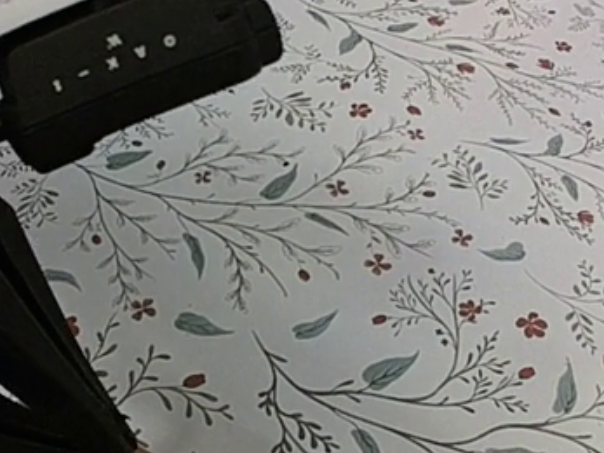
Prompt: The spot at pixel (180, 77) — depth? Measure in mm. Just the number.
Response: 97

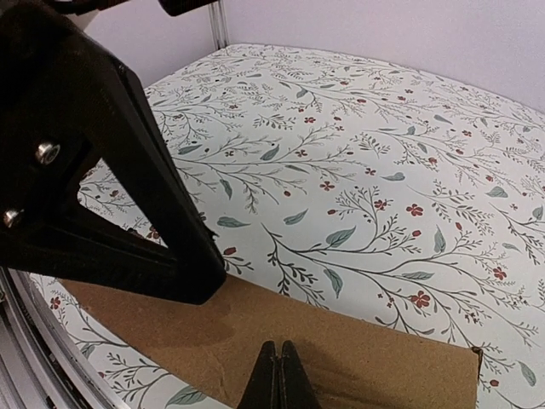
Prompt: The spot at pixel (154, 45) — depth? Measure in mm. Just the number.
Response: 582

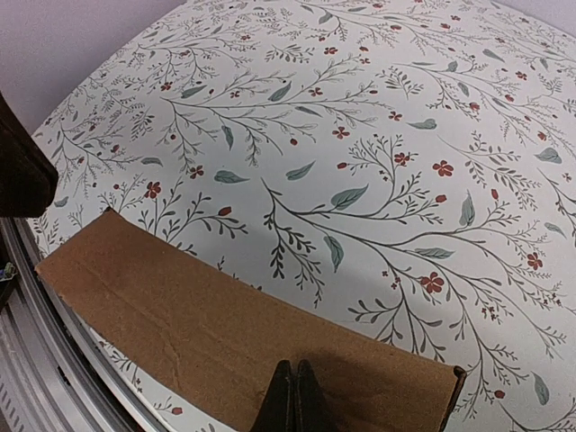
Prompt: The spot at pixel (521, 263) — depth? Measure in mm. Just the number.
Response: 179

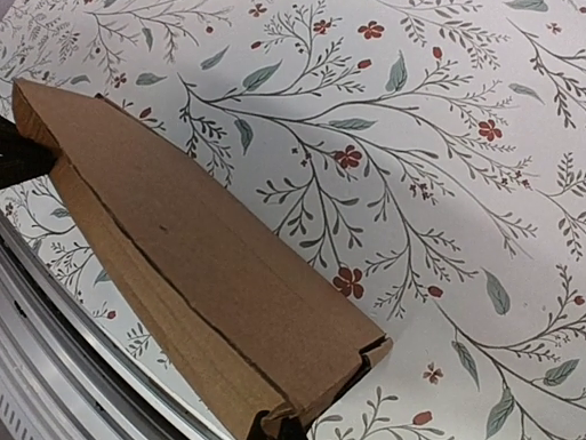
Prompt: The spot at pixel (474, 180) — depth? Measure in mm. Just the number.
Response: 206

